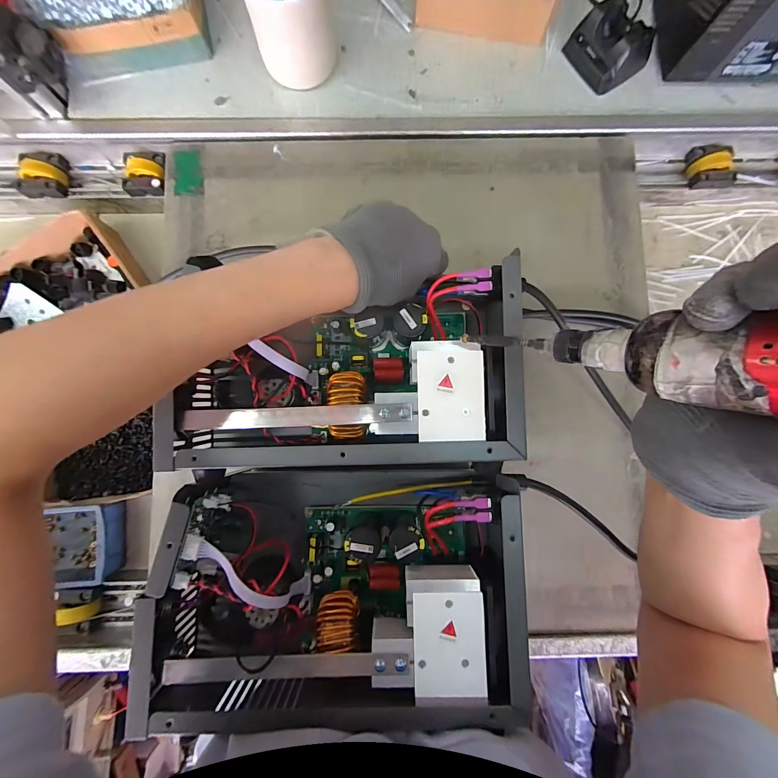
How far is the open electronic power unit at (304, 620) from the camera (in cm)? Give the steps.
Endpoints: (134, 605), (526, 597)
Real size ≈ 32.9 cm
Apparent size = √((526 - 134)² + (605 - 597)²) = 392 px
Focal length ≈ 360 px
Depth = focal length · real size / apparent size = 360 · 32.9 / 392 = 30.2 cm
